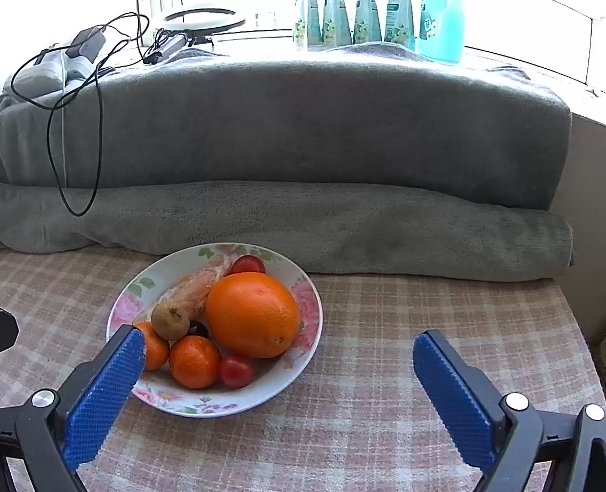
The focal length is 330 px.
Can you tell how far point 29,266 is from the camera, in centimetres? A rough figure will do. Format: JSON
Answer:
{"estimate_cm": 33}
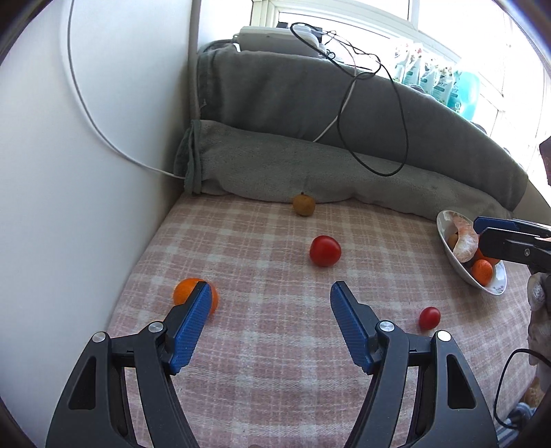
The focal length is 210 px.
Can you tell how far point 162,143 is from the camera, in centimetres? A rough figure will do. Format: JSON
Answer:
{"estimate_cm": 23}
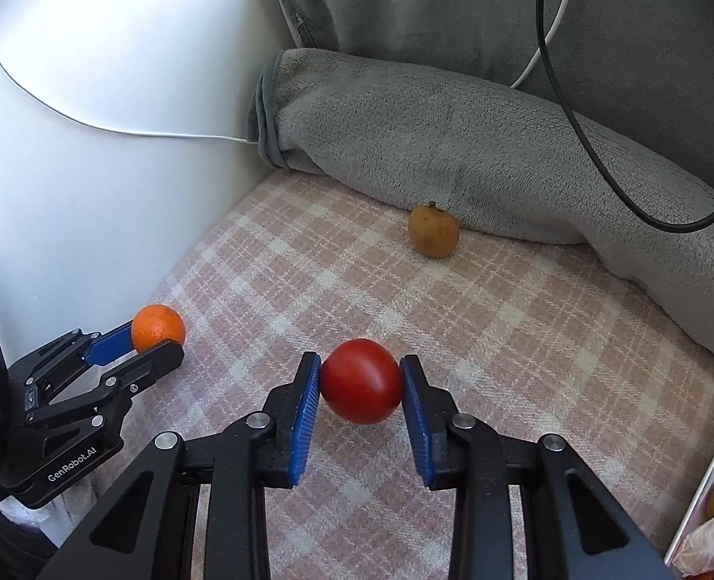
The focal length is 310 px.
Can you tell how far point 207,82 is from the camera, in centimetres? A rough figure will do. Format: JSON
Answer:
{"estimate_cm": 18}
